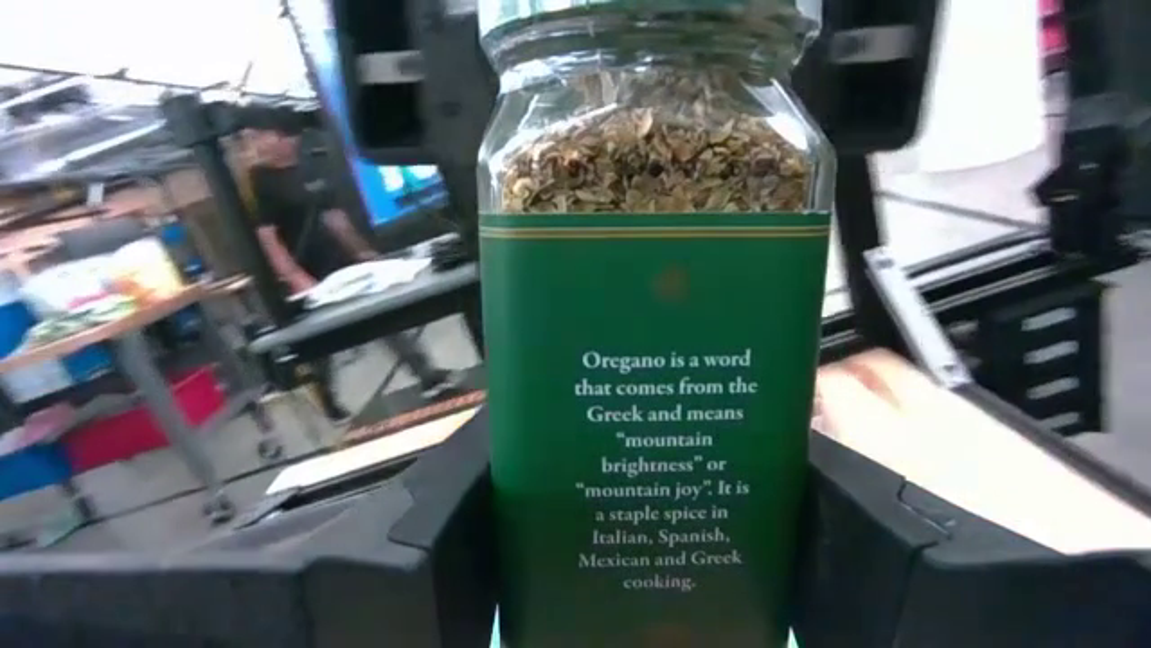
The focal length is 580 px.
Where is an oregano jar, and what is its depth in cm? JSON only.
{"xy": [655, 360], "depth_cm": 7.1}
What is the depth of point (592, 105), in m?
0.07
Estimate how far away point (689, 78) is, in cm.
6.8
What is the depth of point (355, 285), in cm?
108.1
